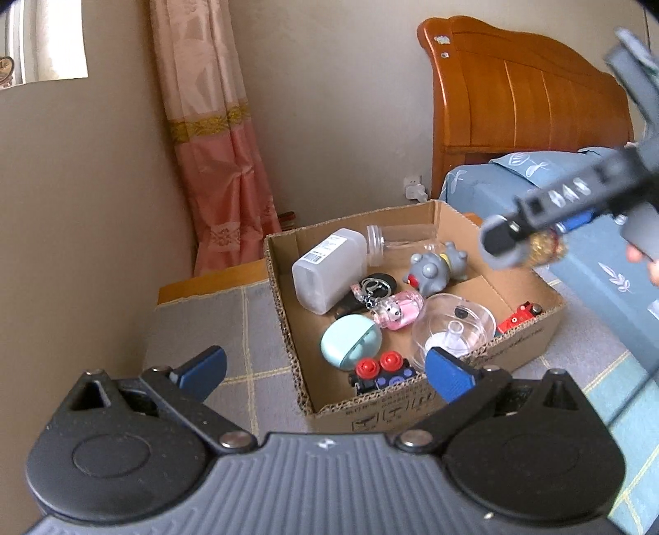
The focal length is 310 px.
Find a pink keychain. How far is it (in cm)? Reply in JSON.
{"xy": [398, 313], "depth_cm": 29.1}
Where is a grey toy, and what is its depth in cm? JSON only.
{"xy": [435, 270], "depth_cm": 31.9}
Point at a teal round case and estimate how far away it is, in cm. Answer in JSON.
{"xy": [350, 342], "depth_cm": 26.9}
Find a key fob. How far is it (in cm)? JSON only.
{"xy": [371, 288], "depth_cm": 33.5}
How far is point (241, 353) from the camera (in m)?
0.32
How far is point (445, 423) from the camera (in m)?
0.06
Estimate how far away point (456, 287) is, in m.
0.34
